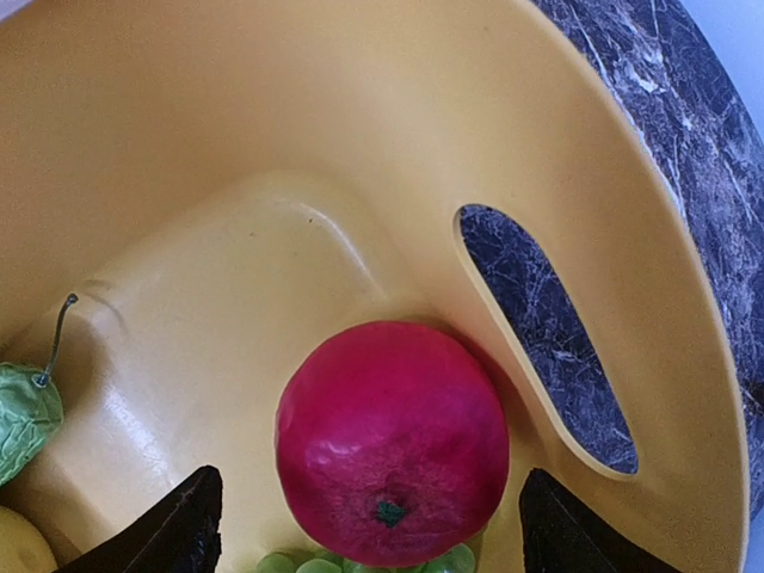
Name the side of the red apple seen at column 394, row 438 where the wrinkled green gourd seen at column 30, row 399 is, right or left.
left
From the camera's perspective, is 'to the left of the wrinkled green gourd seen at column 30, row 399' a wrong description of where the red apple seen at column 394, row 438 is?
yes
